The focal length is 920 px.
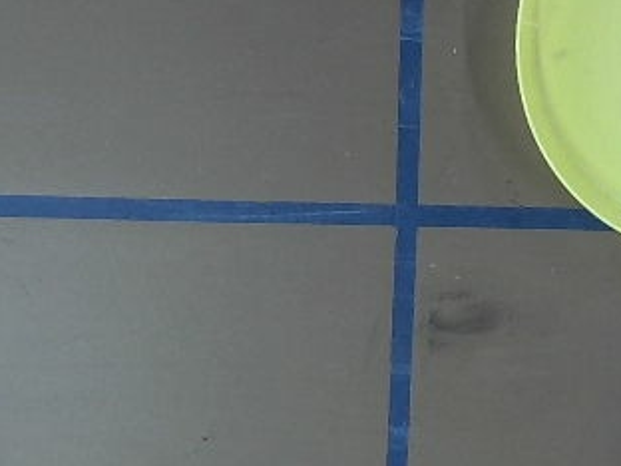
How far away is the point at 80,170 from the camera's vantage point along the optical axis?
1.404ft

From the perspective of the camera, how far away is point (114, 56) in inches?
16.53

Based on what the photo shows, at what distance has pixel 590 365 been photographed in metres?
0.426

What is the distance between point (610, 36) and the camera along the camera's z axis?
402 mm

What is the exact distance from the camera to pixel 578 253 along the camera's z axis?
41.9 cm

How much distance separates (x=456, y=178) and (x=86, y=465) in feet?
0.736

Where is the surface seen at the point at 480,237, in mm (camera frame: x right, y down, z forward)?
(78, 2, 421)

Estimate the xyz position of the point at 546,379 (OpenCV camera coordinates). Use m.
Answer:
(0.112, 0.070, 0.429)

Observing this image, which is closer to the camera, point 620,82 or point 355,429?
point 620,82

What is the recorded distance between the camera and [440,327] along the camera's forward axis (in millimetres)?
428

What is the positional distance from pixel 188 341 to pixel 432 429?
124 mm

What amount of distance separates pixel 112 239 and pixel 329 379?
0.119 metres

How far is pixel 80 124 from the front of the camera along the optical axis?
42.5 cm

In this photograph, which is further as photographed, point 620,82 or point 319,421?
point 319,421

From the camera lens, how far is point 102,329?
0.438 meters

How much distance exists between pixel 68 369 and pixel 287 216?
0.418 ft

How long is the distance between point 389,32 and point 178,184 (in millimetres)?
116

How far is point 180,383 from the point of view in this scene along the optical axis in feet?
1.442

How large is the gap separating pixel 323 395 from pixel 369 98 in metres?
0.140

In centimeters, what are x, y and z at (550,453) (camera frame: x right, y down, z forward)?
(11.6, 10.7, 43.4)

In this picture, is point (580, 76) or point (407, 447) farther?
point (407, 447)
